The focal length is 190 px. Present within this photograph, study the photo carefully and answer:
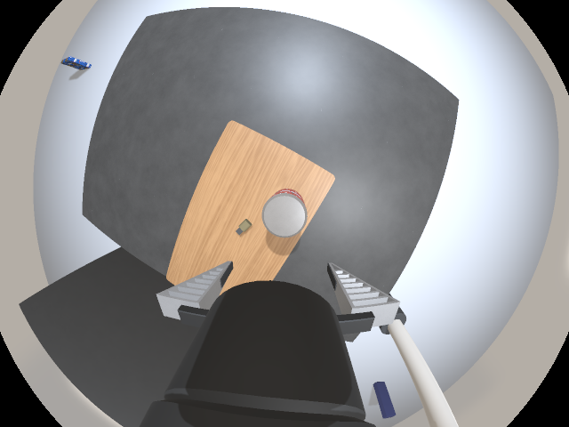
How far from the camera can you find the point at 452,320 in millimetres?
1204

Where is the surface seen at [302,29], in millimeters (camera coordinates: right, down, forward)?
(46, -460, 322)

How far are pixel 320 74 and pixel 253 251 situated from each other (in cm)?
44.1

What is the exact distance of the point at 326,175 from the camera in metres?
0.395

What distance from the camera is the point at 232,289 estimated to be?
0.235 feet

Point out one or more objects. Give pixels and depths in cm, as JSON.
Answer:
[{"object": "plug", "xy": [244, 227], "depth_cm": 41.2}, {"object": "can", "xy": [284, 213], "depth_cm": 30.4}]

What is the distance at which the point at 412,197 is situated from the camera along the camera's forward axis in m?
0.393

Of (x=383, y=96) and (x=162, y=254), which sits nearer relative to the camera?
(x=383, y=96)

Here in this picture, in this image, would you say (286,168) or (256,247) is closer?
(286,168)

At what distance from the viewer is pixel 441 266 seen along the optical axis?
1092mm

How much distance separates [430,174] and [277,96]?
1.361 ft

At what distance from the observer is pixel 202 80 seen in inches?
14.28

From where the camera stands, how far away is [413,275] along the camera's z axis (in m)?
1.114

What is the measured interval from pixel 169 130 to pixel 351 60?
479 mm

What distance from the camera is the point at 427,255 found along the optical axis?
1.081m

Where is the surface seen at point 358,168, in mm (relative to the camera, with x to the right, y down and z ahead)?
(162, -98, 389)

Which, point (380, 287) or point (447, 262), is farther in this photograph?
point (447, 262)

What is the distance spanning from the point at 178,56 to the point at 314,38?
0.368m
